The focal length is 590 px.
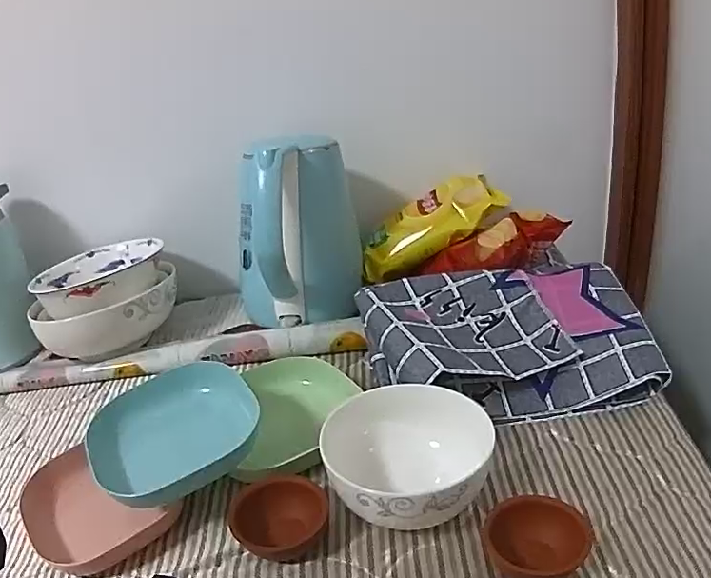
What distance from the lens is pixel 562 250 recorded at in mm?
796

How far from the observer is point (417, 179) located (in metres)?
0.76

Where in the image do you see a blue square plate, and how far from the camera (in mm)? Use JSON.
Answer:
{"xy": [174, 445], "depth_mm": 446}

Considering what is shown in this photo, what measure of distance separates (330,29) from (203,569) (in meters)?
0.60

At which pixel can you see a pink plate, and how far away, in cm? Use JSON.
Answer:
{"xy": [93, 524], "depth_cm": 41.7}

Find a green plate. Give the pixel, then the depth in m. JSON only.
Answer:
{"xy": [298, 405], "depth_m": 0.535}

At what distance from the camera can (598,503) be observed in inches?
15.15

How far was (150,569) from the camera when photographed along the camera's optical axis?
14.79 inches

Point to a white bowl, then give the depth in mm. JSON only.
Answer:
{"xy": [407, 457], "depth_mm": 428}

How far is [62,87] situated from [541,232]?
0.63 meters

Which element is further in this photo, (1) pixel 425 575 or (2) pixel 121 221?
(2) pixel 121 221

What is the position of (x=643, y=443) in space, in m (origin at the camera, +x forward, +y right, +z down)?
(0.439, 0.243, 0.124)

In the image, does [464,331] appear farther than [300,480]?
Yes

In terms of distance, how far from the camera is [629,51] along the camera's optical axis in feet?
2.13

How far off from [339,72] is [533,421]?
47.7 centimetres

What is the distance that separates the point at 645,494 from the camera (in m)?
0.39

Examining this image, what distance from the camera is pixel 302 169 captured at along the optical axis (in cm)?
59.9

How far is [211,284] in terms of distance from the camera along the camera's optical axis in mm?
799

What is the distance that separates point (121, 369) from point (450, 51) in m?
0.54

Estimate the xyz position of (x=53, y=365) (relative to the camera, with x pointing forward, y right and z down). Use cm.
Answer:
(62.8, -36.0, 7.1)

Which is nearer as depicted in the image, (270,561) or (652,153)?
(270,561)
